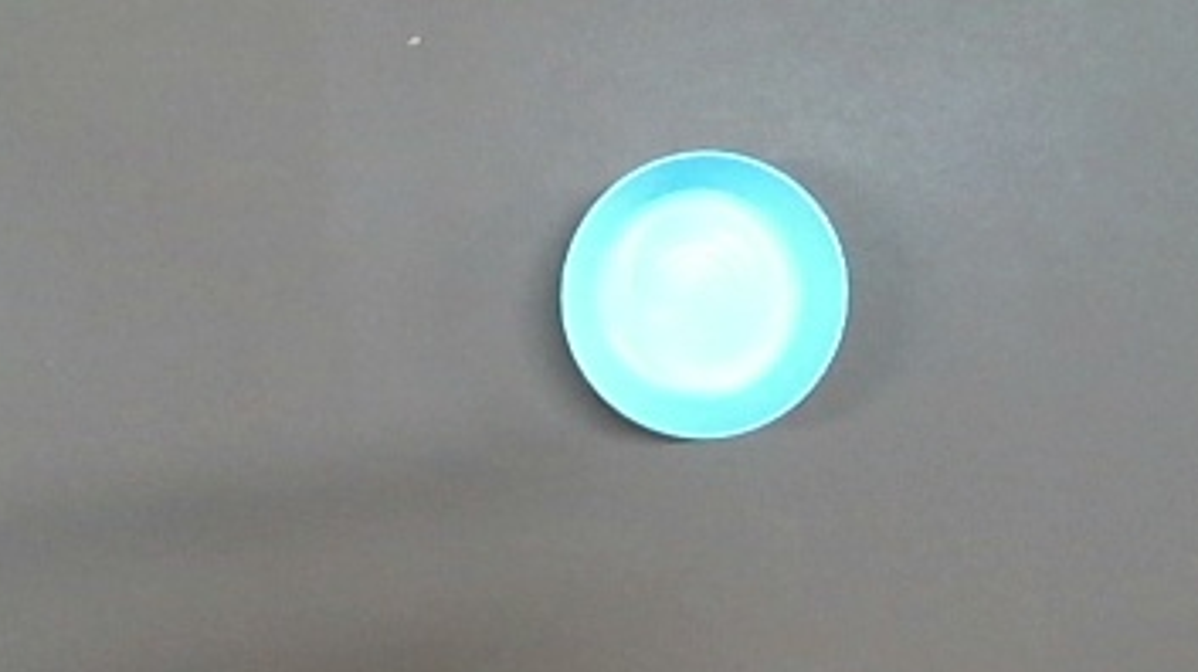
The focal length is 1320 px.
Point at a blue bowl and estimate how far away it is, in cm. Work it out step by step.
Location: (704, 296)
Endpoints: (558, 295), (850, 295)
Apparent size = 850 − 558 = 292 px
True size ≈ 12.7 cm
Depth = focal length × true size / apparent size = 1320 × 12.7 / 292 = 57.4 cm
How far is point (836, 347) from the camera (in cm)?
59.7
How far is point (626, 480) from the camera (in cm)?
61.2
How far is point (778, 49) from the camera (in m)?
0.577
